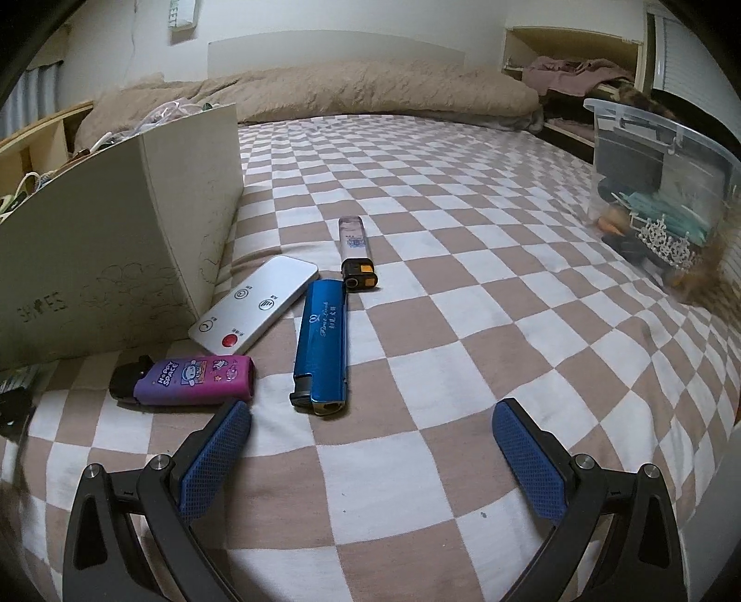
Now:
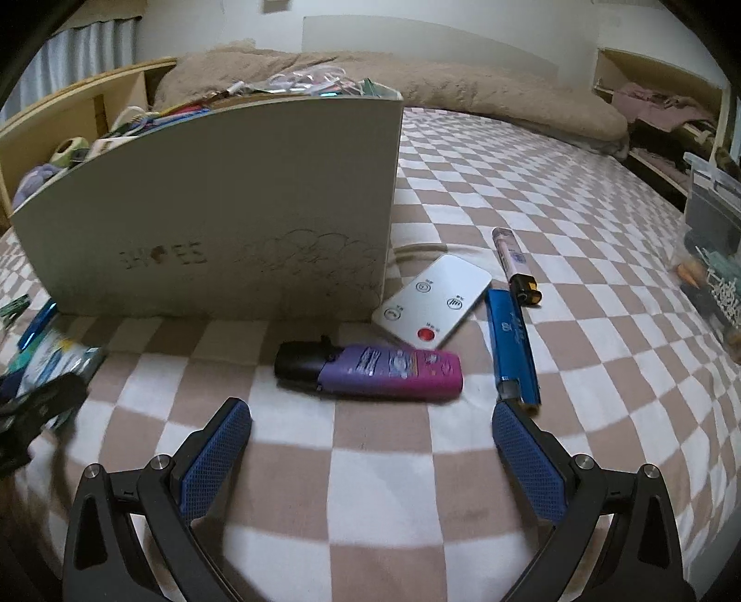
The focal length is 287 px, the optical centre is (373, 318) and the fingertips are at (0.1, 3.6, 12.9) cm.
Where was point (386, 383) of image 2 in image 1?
[180, 392]
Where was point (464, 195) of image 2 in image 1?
[327, 193]
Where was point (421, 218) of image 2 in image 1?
[269, 226]
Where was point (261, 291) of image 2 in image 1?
[108, 325]
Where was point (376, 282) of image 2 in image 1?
[180, 299]
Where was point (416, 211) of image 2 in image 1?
[266, 220]
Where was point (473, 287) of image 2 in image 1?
[292, 283]
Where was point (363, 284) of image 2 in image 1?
[172, 303]
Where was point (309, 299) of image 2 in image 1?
[141, 324]
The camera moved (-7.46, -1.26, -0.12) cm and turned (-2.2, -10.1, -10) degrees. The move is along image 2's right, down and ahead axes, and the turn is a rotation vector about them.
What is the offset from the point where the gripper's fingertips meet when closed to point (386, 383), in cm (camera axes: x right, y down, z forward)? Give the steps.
Same point in image 1: (180, 392)
Lens distortion: too large to triangulate
Estimated depth ≈ 11.6 cm
Right of the camera = (x - centre x) · depth / focal length = (386 - 373) · 11.6 / 287 = 0.5 cm
Down from the camera = (y - centre y) · depth / focal length = (383 - 318) · 11.6 / 287 = 2.6 cm
From the fingertips = (right, down, depth) - fingertips = (0.5, 2.6, 11.6) - (0.1, 3.6, 12.9) = (0.4, -1.0, -1.3) cm
Would closing now pinch that exact spot? maybe
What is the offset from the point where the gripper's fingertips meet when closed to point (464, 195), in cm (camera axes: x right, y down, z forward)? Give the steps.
Same point in image 1: (327, 193)
Lens distortion: too large to triangulate
Estimated depth ≈ 28.0 cm
Right of the camera ≈ 10.0 cm
Down from the camera ≈ -13.4 cm
From the fingertips = (right, down, depth) - fingertips = (10.0, -13.4, 28.0) - (0.1, 3.6, 12.9) = (9.9, -17.0, 15.1) cm
Would closing now pinch that exact spot? no
